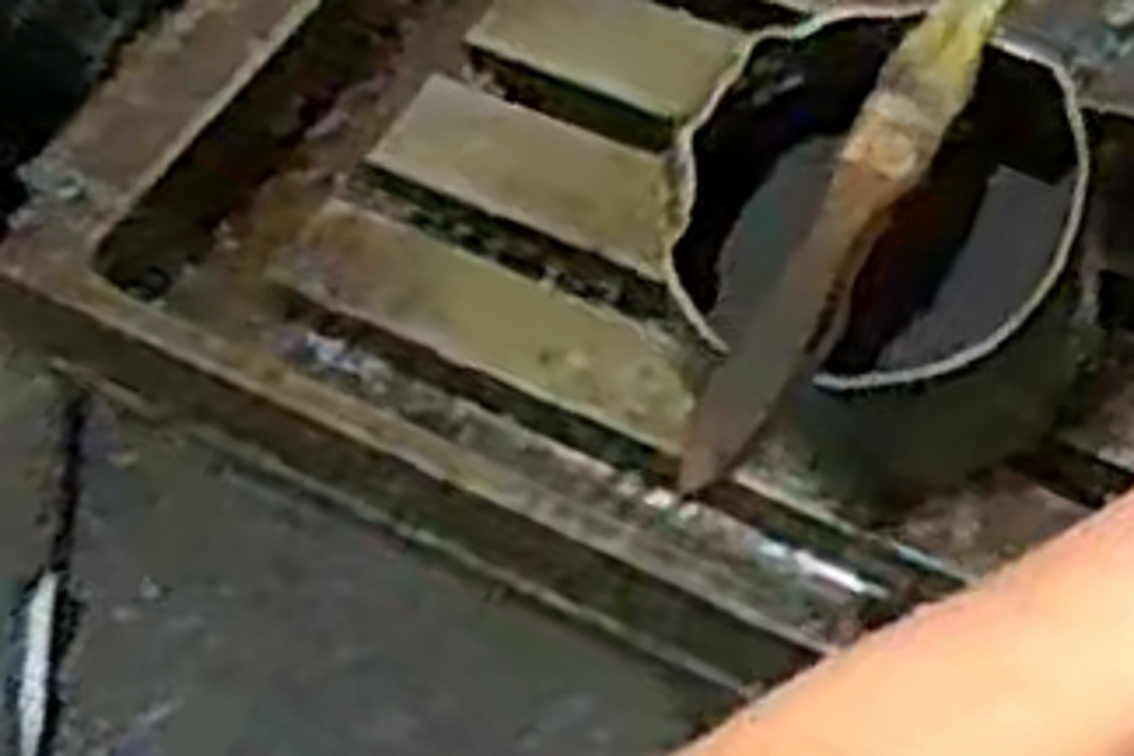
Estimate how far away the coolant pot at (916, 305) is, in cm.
54.8
